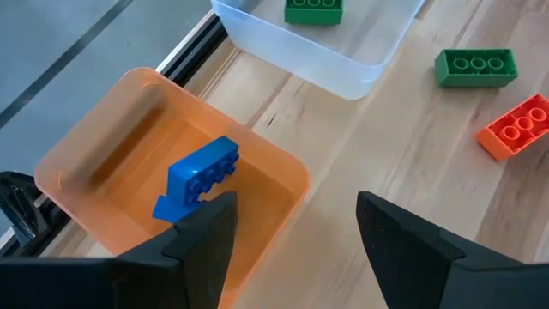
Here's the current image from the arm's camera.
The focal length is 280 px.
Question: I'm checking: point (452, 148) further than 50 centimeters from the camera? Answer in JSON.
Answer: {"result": false}

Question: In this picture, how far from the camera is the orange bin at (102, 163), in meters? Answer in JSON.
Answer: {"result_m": 0.267}

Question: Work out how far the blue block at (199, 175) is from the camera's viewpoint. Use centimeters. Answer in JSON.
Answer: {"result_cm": 21.4}

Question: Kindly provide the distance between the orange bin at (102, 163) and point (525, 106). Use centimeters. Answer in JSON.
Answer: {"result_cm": 40.0}

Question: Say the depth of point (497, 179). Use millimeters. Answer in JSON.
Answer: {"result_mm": 248}

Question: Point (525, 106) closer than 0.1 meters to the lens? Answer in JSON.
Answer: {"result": false}

